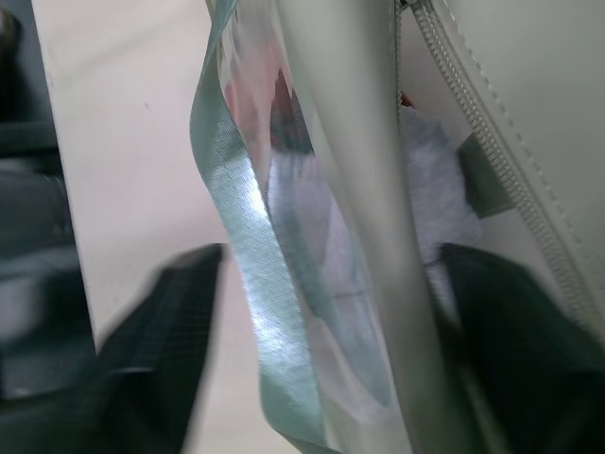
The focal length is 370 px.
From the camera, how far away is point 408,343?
74mm

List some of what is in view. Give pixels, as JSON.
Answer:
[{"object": "green pouch", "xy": [350, 161]}]

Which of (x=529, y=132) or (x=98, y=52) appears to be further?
(x=98, y=52)

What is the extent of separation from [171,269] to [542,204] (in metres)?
0.086

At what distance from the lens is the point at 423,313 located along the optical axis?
7.4cm

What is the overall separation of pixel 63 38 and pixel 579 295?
11.37 inches

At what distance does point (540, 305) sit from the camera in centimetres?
6.8

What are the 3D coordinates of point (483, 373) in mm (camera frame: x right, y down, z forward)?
(37, 30, 74)

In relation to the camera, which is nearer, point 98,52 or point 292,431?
point 292,431

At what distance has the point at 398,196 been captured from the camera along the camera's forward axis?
73mm

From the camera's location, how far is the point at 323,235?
0.326ft

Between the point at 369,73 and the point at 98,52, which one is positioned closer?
the point at 369,73

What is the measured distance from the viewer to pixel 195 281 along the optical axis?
79mm

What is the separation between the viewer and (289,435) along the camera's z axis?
0.362 feet

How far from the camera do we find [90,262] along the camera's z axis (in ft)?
0.682

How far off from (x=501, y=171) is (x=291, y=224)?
56mm

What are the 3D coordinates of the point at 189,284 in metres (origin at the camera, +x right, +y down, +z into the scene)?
(-0.022, 0.012, 0.076)

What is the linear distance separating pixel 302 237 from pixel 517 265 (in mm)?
55
